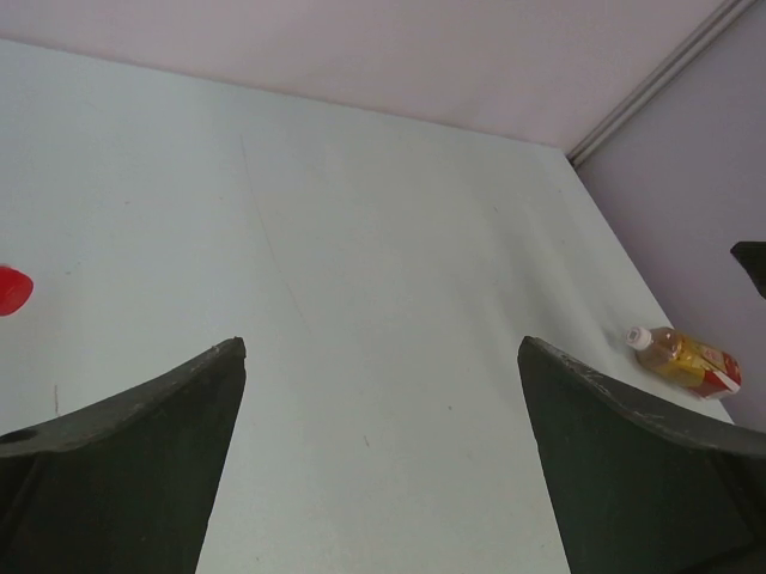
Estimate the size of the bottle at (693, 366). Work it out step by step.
Actual span ~ 18.1 cm
Opposite edges: (628, 336), (739, 387)
Span in pixels = sqrt((739 - 628)**2 + (387 - 336)**2) = 122 px
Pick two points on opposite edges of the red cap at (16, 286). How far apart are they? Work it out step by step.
Actual span ~ 2.9 cm
Opposite edges: (16, 270), (16, 310)
Span in pixels = 310 - 270 = 40 px
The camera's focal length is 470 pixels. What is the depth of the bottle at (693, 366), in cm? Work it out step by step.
Distance from the camera = focal length * actual span / span in pixels = 470 * 18.1 / 122 = 69.7 cm
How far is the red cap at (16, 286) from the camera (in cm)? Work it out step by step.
Distance from the camera = focal length * actual span / span in pixels = 470 * 2.9 / 40 = 34.1 cm
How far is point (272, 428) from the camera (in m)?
0.383
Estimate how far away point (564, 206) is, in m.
0.829
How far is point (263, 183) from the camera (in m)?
0.519
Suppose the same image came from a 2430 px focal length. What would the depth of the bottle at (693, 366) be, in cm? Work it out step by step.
Distance from the camera = focal length * actual span / span in pixels = 2430 * 18.1 / 122 = 360.5 cm
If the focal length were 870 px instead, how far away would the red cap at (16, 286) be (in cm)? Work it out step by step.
Distance from the camera = focal length * actual span / span in pixels = 870 * 2.9 / 40 = 63.1 cm
